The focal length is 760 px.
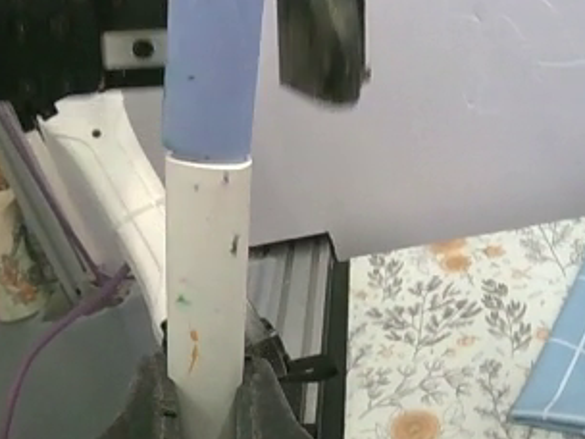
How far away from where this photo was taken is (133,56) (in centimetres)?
20.6

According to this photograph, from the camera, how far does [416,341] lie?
67.3cm

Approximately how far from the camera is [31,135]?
2.585 ft

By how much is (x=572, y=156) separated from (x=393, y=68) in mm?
201

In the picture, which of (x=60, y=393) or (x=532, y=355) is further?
(x=60, y=393)

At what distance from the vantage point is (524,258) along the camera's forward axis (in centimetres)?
73.6

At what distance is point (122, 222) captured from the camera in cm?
52.1

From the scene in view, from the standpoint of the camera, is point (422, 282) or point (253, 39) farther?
point (422, 282)

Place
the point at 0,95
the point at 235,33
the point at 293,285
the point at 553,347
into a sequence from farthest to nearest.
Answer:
1. the point at 293,285
2. the point at 553,347
3. the point at 0,95
4. the point at 235,33

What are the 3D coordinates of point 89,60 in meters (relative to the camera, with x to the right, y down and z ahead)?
(-0.053, -0.042, 0.198)

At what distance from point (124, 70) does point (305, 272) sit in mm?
622

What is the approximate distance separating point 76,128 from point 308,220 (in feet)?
1.185

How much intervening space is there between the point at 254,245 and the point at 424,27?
0.303 m

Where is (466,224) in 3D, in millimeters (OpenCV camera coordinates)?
(184, 6, 828)

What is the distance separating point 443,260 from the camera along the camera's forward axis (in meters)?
0.767

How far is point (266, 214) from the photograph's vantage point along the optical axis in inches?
33.49

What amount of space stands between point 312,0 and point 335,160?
0.666m

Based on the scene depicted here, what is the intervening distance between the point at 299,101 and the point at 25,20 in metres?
0.592

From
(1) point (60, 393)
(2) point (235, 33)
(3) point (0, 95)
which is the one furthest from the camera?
(1) point (60, 393)

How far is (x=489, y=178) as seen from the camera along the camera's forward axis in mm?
801

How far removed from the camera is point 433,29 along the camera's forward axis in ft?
2.393

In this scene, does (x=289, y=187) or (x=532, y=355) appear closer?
(x=532, y=355)

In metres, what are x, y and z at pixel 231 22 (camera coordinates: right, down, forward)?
(-0.008, -0.026, 0.104)
